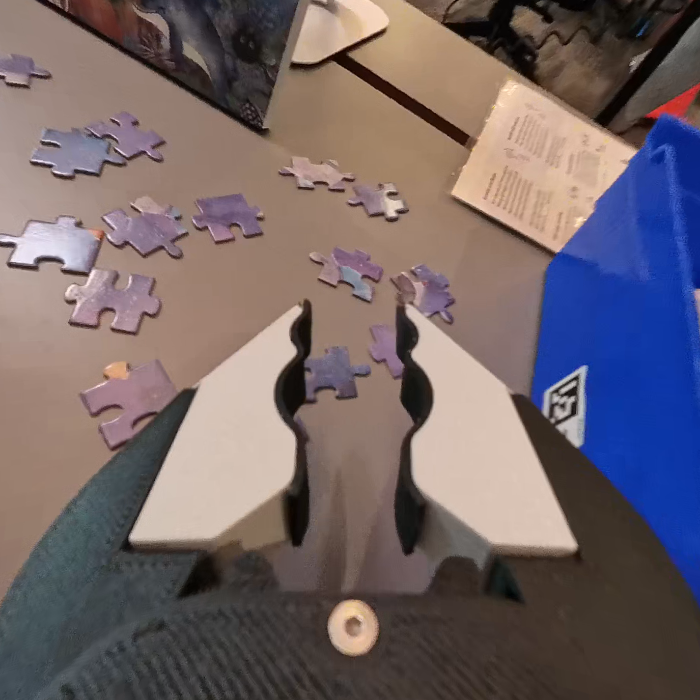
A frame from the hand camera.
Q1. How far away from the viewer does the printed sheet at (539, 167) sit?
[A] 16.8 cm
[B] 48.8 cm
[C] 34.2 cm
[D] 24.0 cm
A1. [C]

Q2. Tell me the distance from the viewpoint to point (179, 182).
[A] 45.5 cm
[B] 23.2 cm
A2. [B]

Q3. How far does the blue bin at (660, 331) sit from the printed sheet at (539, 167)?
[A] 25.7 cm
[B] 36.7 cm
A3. [A]

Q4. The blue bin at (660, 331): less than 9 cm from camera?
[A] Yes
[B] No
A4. [B]

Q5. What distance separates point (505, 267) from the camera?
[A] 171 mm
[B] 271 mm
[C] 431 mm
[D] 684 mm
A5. [B]

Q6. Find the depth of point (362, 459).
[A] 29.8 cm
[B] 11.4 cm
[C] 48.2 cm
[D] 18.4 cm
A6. [D]

